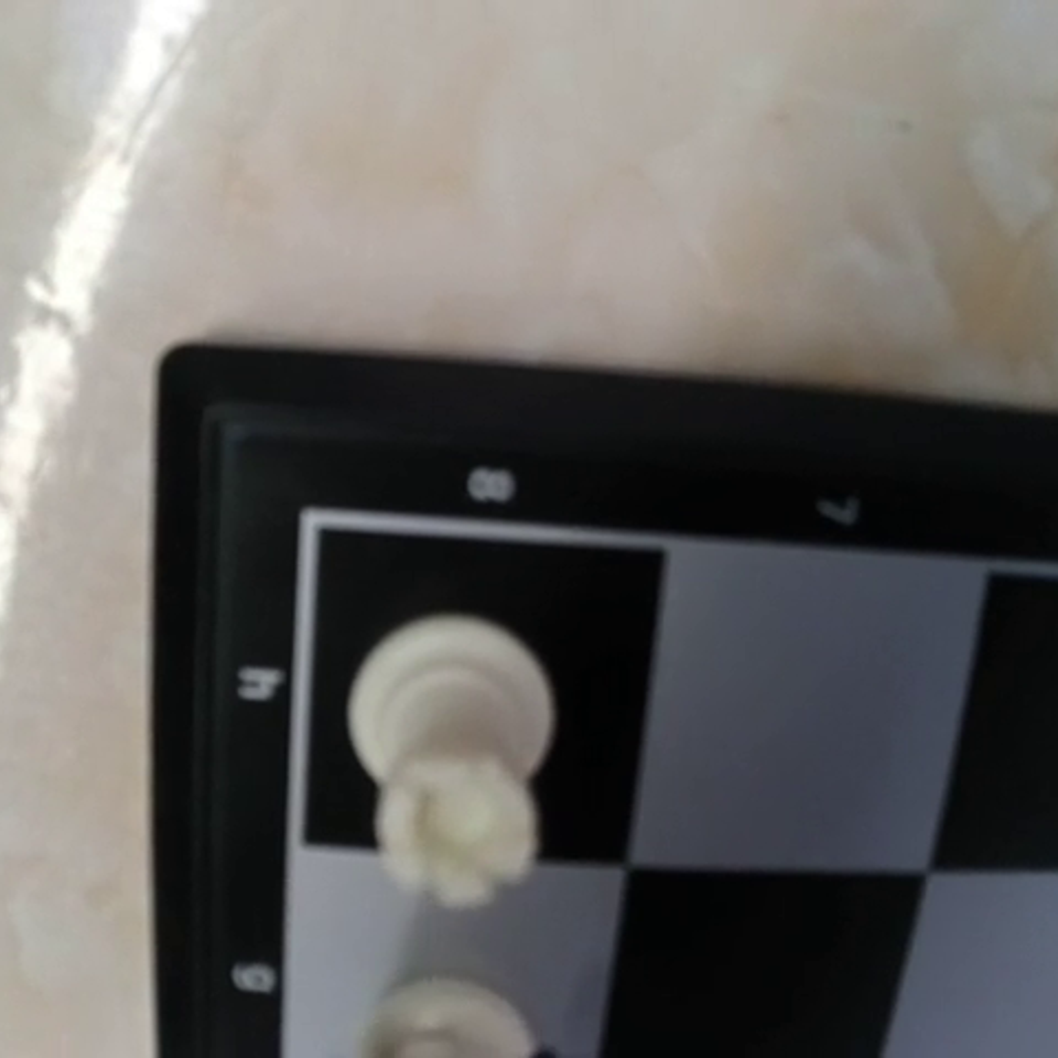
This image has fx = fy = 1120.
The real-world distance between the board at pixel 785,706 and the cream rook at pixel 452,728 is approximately 3.6 cm.
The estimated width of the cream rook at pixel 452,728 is 1.6 cm.
